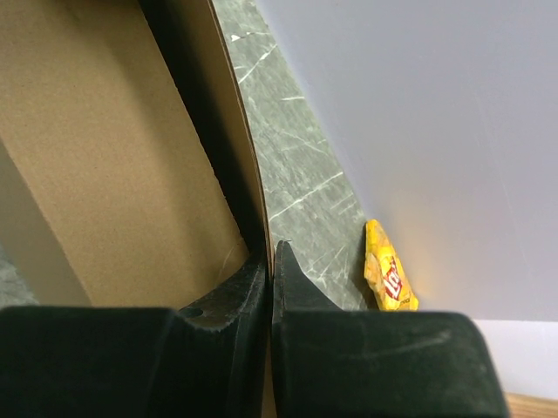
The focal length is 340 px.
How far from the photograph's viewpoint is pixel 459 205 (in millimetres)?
574

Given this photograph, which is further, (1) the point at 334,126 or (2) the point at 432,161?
(1) the point at 334,126

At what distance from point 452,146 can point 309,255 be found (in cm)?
27.7

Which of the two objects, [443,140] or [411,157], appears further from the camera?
[411,157]

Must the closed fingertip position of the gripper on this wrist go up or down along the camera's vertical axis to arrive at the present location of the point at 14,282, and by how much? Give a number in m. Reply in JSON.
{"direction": "down", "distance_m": 0.034}

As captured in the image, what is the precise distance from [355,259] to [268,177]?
23.8 centimetres

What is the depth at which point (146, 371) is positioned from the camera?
0.099 feet

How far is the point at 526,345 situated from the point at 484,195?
0.905ft

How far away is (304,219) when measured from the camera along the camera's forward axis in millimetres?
510

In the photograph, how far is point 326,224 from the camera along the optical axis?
0.552m

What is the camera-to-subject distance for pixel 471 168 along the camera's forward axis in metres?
0.530

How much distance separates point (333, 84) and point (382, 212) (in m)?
0.254

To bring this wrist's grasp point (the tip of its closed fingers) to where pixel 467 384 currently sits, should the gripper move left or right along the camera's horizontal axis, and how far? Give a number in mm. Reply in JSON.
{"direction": "right", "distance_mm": 21}

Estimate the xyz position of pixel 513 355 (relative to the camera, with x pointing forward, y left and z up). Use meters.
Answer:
(0.577, -0.388, -0.253)

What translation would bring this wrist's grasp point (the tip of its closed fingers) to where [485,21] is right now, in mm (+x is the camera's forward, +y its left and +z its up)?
(270, -252, 248)

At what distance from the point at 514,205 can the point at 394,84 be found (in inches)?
10.53

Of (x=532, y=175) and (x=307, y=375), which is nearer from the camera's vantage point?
(x=307, y=375)

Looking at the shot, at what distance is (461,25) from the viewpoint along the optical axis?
1.421 feet

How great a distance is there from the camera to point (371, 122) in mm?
564

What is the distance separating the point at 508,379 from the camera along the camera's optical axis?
1.800ft

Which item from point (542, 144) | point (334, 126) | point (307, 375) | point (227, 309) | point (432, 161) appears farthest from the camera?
point (334, 126)

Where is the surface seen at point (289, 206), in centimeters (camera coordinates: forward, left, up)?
(48.9, -0.6, 0.0)

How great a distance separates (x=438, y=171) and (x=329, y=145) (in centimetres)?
18.6

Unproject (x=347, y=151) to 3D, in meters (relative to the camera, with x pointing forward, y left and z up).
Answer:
(0.615, -0.111, 0.100)

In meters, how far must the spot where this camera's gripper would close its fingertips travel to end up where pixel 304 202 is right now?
0.370

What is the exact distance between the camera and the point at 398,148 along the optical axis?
569 mm

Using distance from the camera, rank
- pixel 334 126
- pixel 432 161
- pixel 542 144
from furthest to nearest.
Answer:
pixel 334 126
pixel 432 161
pixel 542 144
